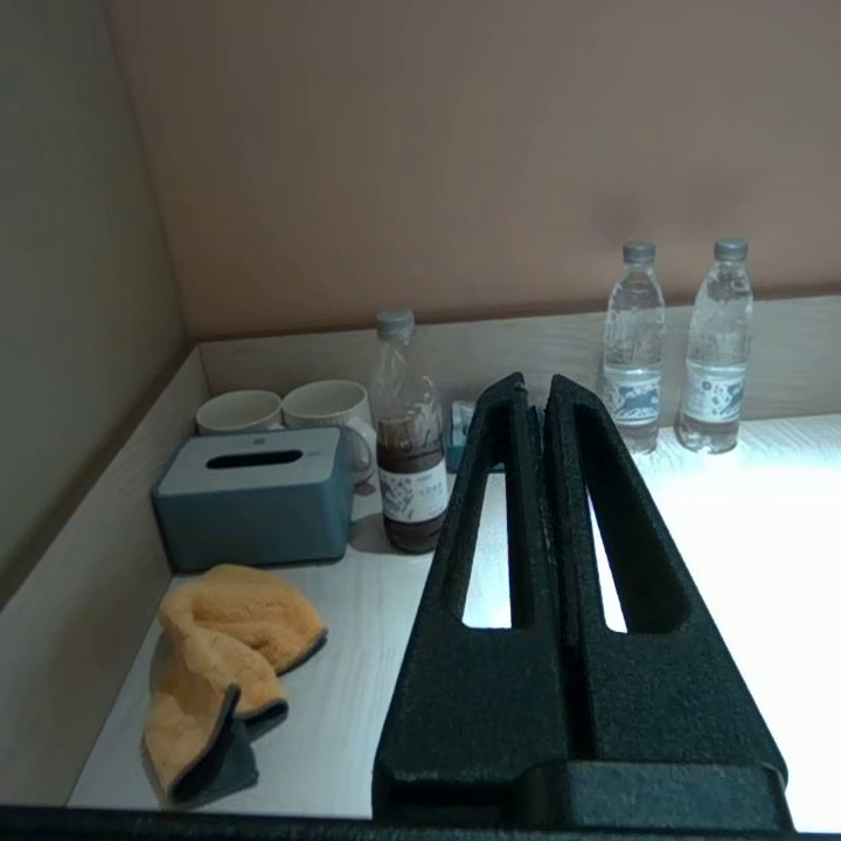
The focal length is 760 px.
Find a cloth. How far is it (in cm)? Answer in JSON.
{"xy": [221, 665], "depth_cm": 51.9}
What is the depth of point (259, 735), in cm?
54.5
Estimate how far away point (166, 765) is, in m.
0.50
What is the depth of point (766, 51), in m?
0.72
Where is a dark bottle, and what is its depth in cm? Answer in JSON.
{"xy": [411, 443], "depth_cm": 65.9}
